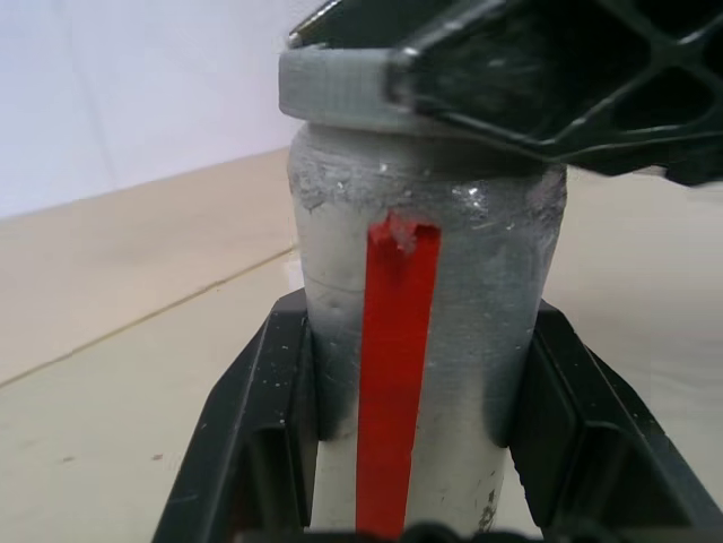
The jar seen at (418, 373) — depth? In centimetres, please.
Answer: 6.3 cm
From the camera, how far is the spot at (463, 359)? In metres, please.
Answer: 0.065 m
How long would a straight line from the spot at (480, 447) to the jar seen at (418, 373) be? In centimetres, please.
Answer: 2.3 cm
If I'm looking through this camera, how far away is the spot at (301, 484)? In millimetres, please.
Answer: 64 mm
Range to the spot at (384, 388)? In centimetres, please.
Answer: 6.5 cm
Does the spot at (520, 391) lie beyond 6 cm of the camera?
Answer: yes
